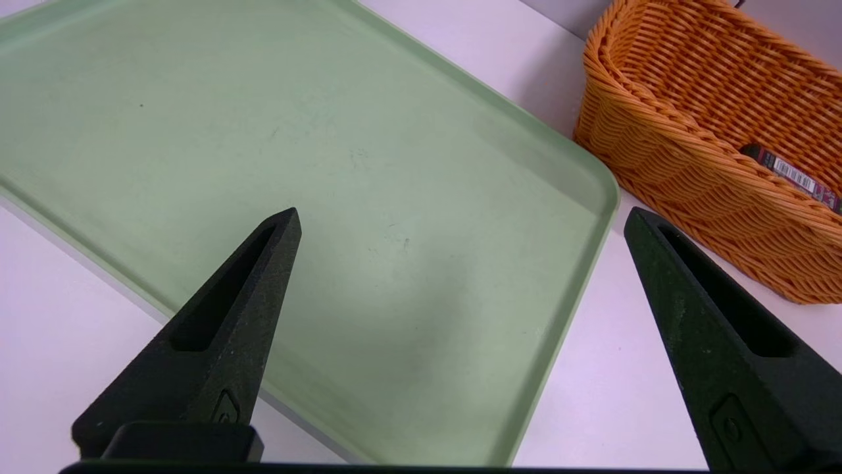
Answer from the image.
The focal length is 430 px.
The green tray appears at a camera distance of 10.7 inches.
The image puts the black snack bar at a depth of 12.3 inches.
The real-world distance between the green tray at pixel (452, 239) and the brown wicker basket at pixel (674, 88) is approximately 11.1 inches.
